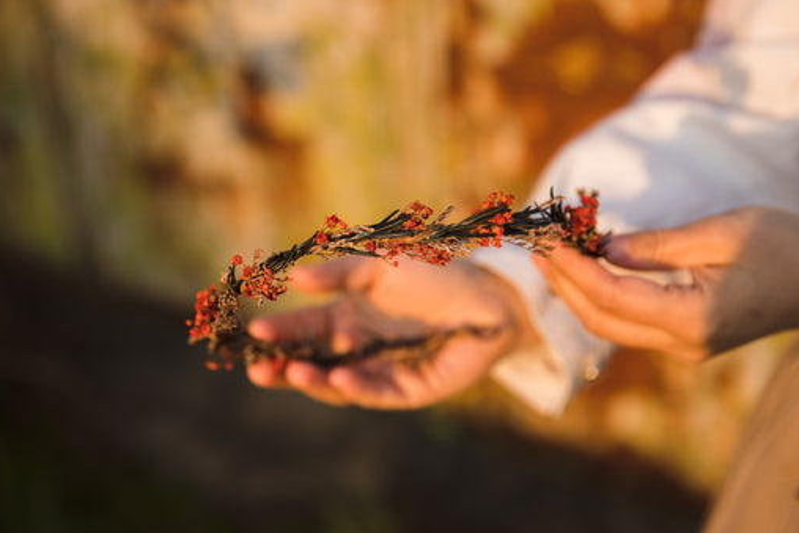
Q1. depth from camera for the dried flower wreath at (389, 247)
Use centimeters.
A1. 36.2 cm

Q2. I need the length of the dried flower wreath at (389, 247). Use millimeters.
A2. 190 mm

